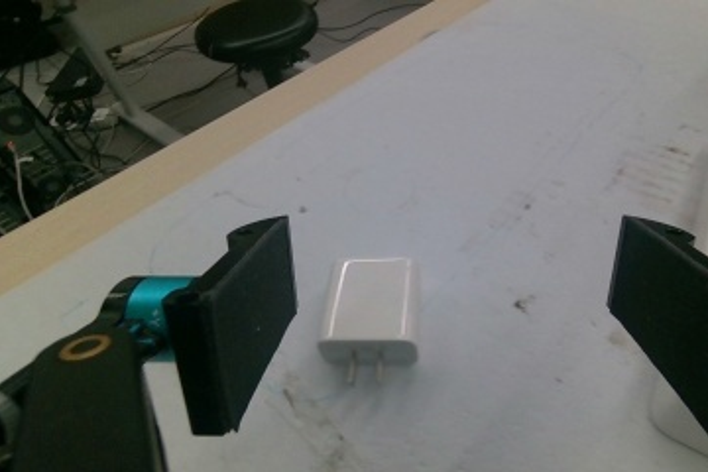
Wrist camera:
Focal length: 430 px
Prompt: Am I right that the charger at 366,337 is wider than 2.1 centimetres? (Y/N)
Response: Y

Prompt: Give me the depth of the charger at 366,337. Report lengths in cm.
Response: Depth: 19.3 centimetres.

